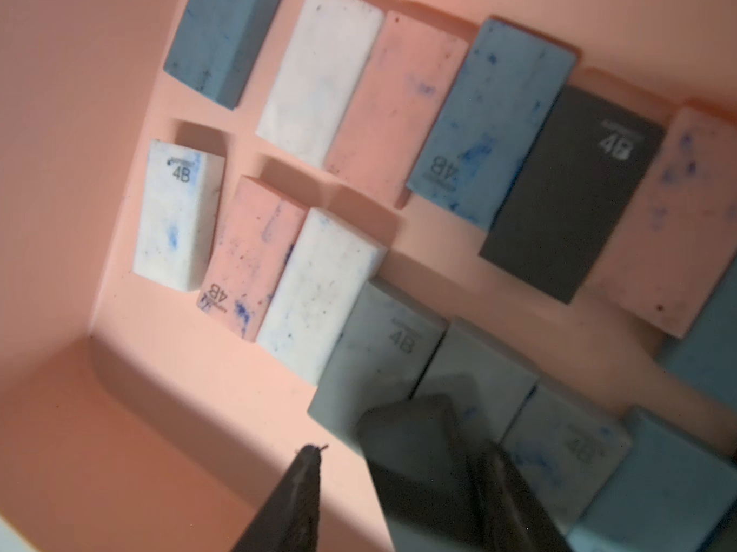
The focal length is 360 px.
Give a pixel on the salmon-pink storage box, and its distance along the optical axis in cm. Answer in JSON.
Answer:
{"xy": [25, 386], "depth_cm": 14.3}

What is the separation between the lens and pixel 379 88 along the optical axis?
0.097 m

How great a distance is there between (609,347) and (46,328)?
18.4 cm

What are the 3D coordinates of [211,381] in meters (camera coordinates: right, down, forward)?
(-0.056, 0.036, 0.140)

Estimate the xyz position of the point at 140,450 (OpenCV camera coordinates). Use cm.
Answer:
(-8.5, 6.1, 14.9)

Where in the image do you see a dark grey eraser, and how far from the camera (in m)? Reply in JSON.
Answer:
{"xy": [417, 464], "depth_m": 0.091}

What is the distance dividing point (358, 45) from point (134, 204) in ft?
0.332

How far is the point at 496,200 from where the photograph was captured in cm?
8.8

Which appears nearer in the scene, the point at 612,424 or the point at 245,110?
the point at 612,424

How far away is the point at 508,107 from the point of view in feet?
0.278

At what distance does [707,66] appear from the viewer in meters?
0.075

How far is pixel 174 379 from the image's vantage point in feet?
0.482

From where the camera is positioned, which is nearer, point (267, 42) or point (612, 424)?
point (612, 424)

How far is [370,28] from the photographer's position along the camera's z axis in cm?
9.5

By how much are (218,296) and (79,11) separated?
84mm

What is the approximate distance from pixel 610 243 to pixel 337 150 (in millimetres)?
74

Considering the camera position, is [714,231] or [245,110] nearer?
[714,231]

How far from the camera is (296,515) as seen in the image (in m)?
0.077

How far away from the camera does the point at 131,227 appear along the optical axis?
14.4 centimetres
